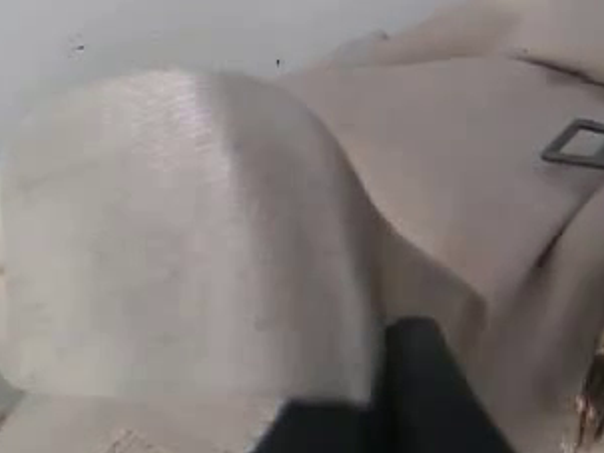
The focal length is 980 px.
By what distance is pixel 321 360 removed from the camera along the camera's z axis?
0.105 meters

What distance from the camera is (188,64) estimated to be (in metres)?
0.410

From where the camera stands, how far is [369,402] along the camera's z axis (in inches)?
3.78

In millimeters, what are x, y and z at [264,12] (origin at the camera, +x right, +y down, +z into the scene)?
(-17, -94, 427)

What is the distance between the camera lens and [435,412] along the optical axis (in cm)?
9.3

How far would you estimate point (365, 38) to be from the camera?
42.2cm

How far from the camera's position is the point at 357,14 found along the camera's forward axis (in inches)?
17.11

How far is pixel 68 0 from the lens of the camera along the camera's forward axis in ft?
1.361

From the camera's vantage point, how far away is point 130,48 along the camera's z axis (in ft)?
1.342

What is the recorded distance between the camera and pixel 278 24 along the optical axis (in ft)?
1.397
